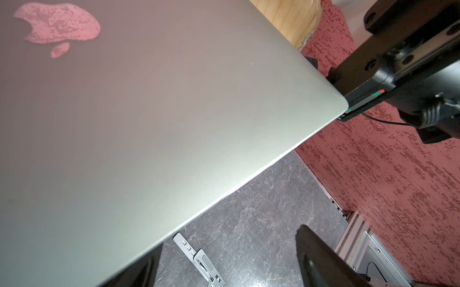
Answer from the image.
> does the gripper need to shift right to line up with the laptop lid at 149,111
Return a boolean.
false
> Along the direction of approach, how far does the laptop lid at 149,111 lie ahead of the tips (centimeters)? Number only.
2.3
